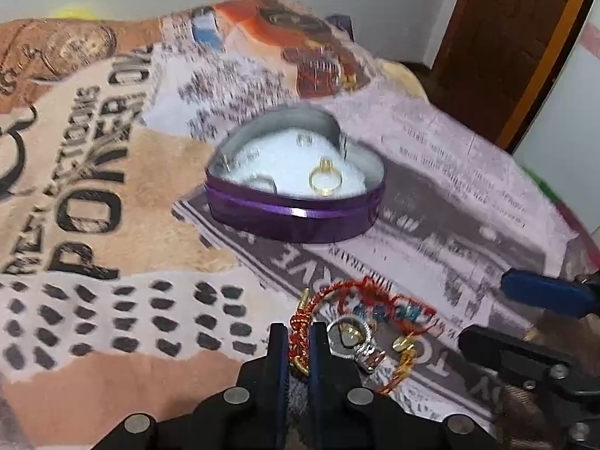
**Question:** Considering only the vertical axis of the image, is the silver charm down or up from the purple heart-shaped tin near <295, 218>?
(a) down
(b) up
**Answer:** a

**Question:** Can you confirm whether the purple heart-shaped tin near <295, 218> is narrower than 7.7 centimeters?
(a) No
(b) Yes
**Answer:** a

